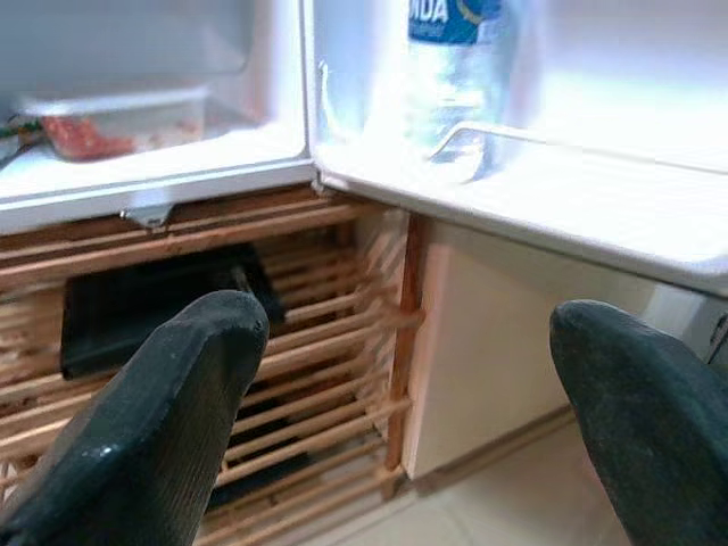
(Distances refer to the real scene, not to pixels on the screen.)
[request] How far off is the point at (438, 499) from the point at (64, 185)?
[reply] 32.9 in
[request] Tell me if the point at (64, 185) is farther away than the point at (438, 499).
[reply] no
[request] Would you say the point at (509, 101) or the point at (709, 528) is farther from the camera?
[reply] the point at (509, 101)
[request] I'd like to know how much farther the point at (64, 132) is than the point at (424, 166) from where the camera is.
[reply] 4.1 in
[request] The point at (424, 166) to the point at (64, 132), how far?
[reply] 14.6 in
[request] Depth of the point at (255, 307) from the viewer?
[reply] 3.7 in
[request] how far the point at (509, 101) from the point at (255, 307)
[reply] 11.9 in
